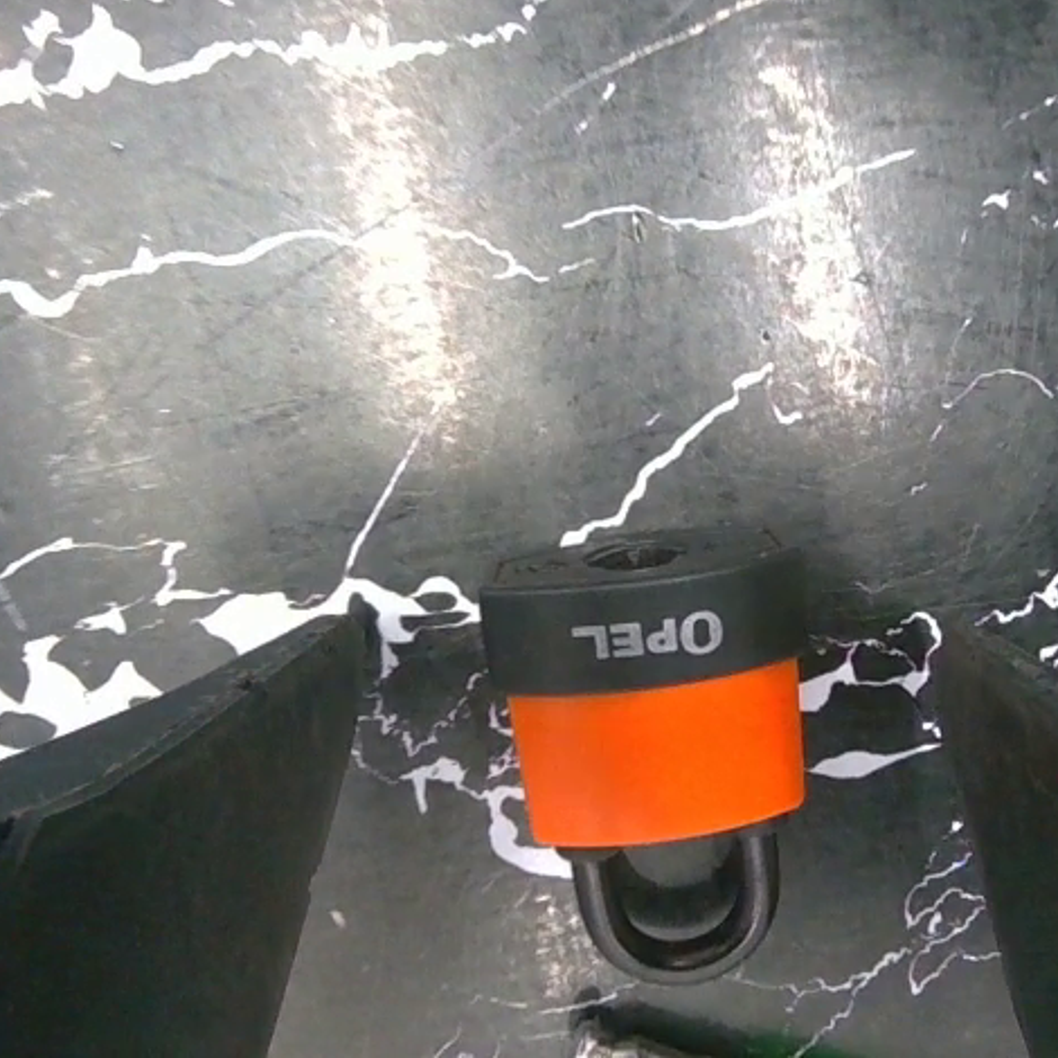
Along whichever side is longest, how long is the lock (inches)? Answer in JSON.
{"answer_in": 2.9}

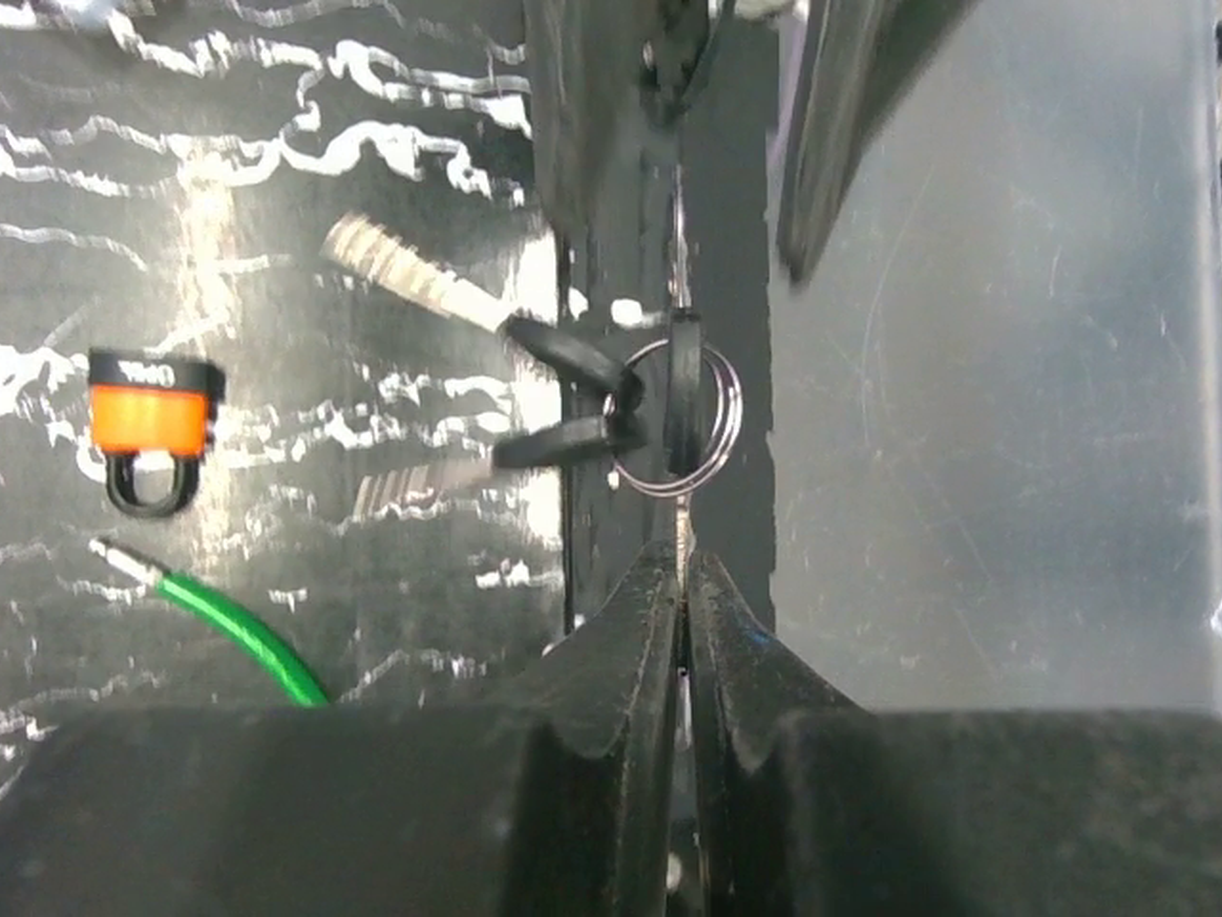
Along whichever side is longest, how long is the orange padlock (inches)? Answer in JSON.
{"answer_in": 2.8}

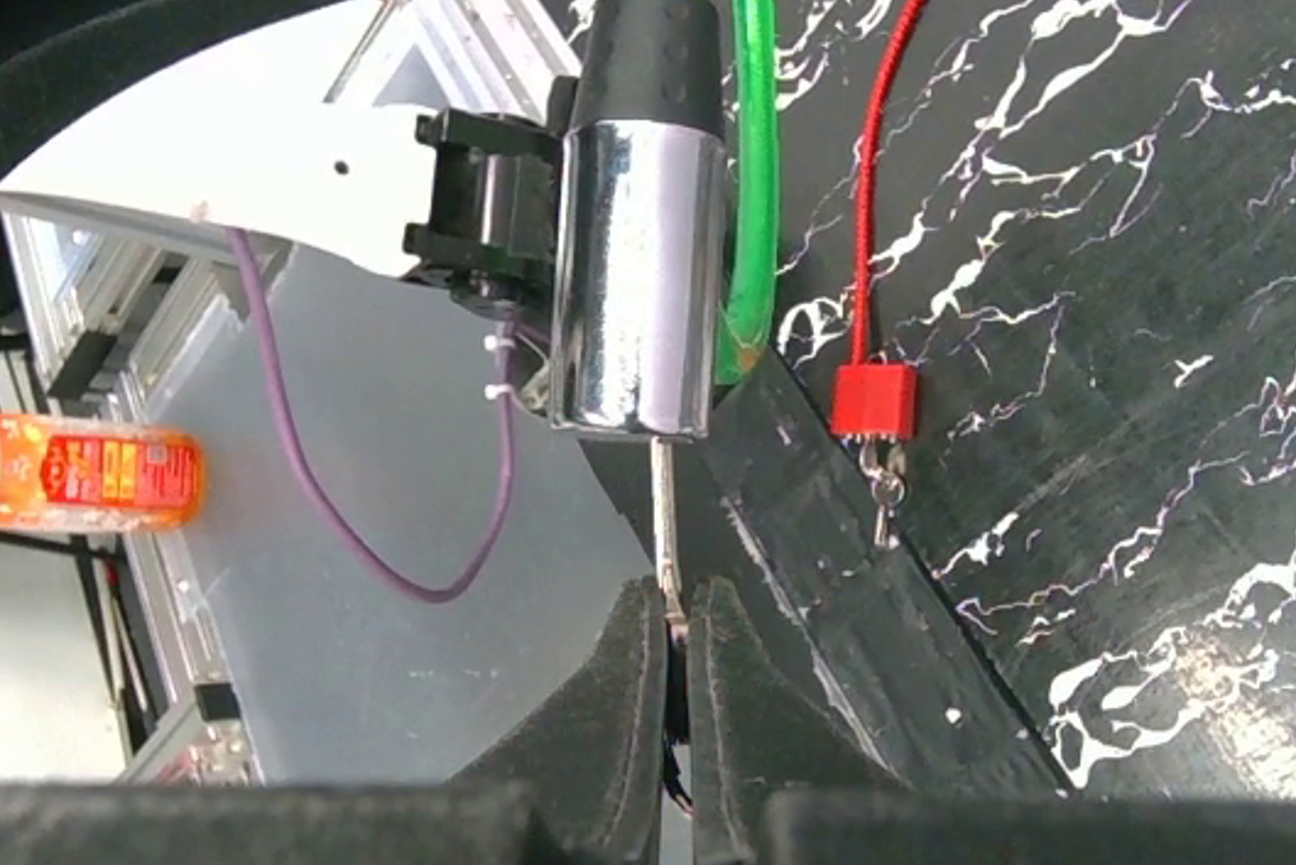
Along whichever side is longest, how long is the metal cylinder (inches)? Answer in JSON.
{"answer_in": 1.5}

